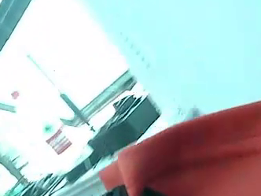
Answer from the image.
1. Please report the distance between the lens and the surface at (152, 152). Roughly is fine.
13 centimeters
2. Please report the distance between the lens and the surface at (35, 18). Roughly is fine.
114 centimeters
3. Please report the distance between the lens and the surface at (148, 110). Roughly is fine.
70 centimeters
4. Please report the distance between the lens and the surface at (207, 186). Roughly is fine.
13 centimeters
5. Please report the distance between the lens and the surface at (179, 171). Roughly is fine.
13 centimeters
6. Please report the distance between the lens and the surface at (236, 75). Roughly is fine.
55 centimeters
